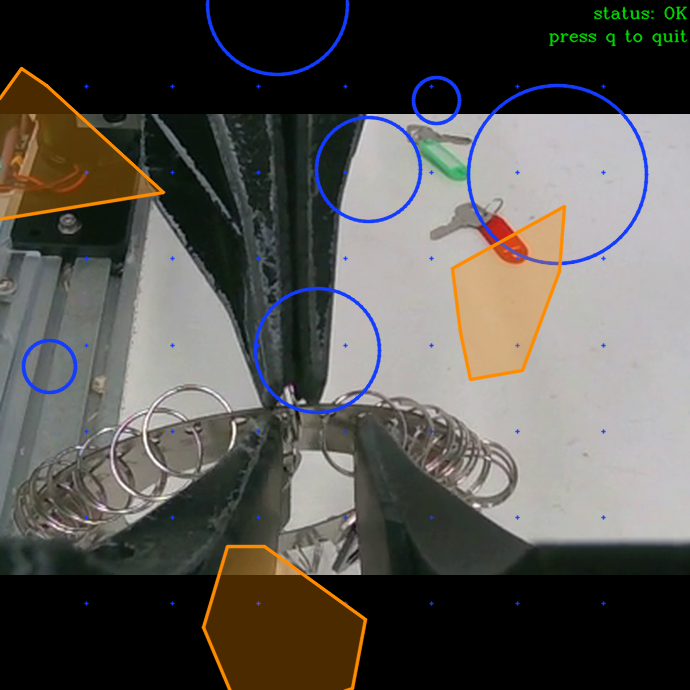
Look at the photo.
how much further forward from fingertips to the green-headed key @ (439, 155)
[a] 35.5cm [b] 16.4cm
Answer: a
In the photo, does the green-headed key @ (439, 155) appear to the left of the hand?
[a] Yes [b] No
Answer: b
